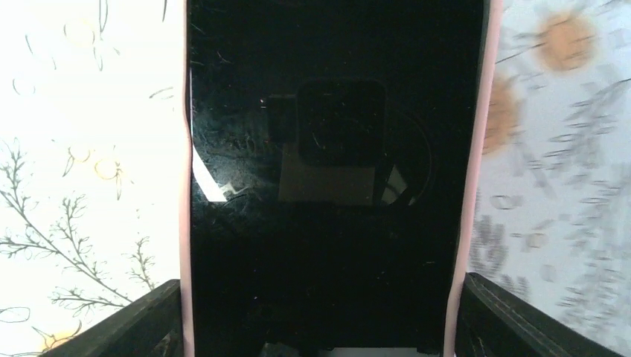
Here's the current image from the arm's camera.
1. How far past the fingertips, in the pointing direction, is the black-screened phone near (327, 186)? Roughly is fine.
1 cm.
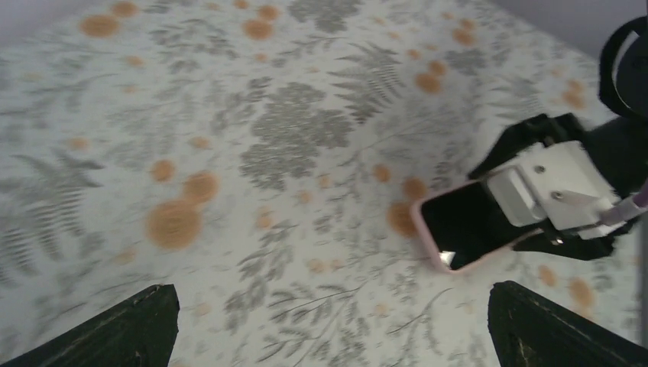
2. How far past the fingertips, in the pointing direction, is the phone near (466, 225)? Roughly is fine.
21 cm.
